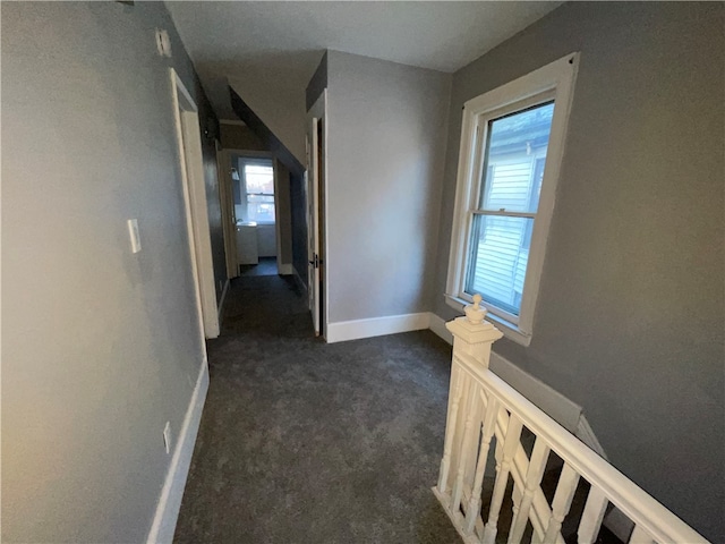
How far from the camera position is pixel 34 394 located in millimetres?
588

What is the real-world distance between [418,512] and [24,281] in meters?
1.61

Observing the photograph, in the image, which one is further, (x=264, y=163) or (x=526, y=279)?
(x=264, y=163)

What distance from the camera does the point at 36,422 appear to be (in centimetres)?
59

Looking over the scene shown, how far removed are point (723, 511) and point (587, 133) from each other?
5.66 ft

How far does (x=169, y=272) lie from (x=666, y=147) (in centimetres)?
236

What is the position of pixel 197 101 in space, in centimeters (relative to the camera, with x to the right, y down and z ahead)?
(-149, -154, 267)

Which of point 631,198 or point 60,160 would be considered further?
point 631,198

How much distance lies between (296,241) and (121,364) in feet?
13.2

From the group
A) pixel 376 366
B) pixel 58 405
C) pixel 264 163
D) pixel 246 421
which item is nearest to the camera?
pixel 58 405

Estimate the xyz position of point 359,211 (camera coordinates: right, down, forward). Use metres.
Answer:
(-0.03, -0.54, 2.65)

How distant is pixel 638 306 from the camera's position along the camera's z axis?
55.1 inches

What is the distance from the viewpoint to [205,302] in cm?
286

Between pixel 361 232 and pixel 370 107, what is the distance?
1054mm

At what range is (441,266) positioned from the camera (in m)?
2.99

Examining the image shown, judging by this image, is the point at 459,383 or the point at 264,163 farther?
the point at 264,163

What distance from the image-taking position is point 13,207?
57 cm

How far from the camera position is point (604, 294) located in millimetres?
1550

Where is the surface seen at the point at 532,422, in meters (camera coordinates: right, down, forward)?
(0.49, 0.43, 0.84)

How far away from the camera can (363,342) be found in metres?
2.86

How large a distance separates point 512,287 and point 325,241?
1.56m

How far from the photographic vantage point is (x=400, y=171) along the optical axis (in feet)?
8.83

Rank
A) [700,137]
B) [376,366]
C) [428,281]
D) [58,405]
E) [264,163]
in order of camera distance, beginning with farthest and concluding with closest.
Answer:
[264,163] > [428,281] > [376,366] > [700,137] > [58,405]
